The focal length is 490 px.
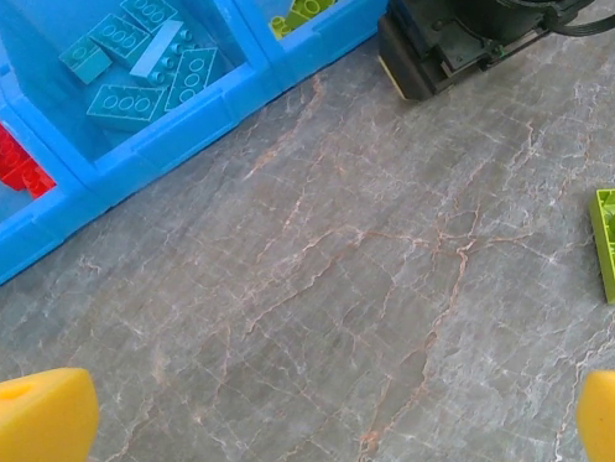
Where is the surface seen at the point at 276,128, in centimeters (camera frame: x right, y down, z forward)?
(-2.4, -8.2, 38.4)

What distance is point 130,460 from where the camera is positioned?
1.002 feet

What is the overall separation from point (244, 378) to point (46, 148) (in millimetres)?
193

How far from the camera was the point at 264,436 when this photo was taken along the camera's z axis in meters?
0.291

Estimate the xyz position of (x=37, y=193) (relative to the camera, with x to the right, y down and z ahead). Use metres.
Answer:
(-0.210, -0.029, 0.386)

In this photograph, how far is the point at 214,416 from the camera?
303mm

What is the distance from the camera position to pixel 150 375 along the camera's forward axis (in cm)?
32.5

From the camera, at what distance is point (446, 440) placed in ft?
0.869

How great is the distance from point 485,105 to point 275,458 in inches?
10.75

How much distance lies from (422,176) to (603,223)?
115mm

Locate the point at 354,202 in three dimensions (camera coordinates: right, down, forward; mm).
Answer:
(33, -20, 339)

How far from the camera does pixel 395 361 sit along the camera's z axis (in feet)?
0.947

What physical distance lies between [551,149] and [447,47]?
0.111 m

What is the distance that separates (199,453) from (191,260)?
0.127m

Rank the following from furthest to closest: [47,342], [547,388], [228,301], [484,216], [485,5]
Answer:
[47,342] → [228,301] → [484,216] → [547,388] → [485,5]

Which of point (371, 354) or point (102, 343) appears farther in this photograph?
point (102, 343)

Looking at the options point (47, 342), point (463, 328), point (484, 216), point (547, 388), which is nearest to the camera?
point (547, 388)

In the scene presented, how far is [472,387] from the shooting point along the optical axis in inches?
10.71

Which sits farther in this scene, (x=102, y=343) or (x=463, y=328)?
(x=102, y=343)

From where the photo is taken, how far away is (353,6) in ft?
1.130

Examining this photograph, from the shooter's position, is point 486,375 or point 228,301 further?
point 228,301

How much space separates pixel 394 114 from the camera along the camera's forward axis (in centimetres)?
36.2

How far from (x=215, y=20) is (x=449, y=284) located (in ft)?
0.817
